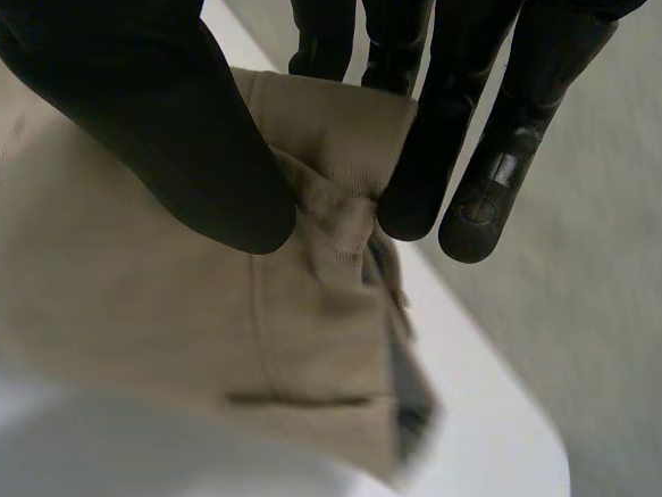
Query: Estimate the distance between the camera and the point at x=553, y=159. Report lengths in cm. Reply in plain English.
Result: Looks like 58.0 centimeters.
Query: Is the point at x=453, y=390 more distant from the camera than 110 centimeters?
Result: No
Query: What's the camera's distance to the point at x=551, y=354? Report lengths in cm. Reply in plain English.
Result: 62.6 centimeters or so.
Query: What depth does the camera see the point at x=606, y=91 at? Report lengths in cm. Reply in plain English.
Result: It's roughly 53.9 centimeters from the lens.
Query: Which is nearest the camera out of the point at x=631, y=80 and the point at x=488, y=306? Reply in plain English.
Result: the point at x=631, y=80
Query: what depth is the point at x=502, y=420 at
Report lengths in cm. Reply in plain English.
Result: The camera is 56.4 centimeters from the point at x=502, y=420.
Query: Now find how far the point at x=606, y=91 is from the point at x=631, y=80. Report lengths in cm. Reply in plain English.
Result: Around 2.7 centimeters.
